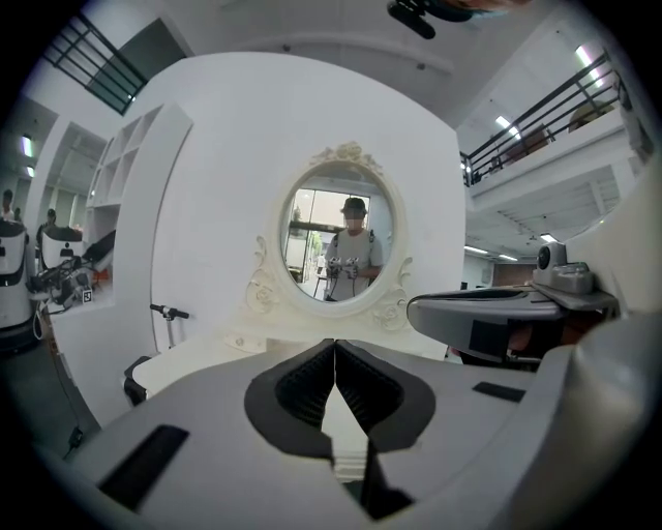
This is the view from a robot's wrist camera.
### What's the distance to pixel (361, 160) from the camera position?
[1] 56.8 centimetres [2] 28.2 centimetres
[1]

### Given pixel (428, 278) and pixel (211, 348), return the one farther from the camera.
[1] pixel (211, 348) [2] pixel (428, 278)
[2]

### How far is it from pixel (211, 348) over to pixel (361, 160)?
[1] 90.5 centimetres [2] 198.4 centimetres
[1]

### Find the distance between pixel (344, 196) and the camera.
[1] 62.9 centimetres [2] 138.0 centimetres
[1]

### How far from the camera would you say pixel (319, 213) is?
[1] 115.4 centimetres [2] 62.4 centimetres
[2]

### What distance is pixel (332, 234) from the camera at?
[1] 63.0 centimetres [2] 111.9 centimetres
[1]

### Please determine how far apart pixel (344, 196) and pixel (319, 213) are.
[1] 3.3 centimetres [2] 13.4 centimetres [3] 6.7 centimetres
[2]

